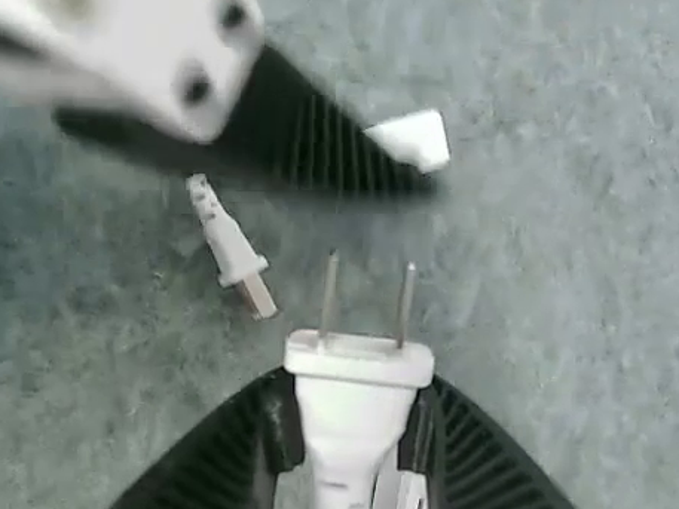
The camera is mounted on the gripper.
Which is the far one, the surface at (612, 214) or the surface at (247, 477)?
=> surface at (612, 214)
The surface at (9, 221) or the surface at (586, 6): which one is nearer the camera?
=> surface at (9, 221)
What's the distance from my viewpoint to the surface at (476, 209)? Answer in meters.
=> 0.279
